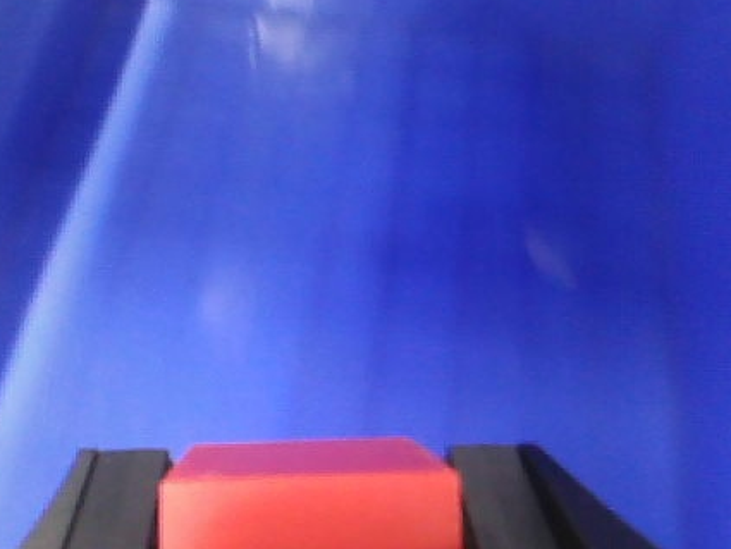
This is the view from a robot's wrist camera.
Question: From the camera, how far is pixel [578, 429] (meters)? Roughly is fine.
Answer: roughly 0.38 m

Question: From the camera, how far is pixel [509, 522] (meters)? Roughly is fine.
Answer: roughly 0.10 m

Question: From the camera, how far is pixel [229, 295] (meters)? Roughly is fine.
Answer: roughly 0.40 m

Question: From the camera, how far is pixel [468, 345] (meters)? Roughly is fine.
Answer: roughly 0.39 m

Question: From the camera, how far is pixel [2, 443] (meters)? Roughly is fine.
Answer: roughly 0.35 m

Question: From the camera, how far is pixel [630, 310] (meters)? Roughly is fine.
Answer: roughly 0.41 m

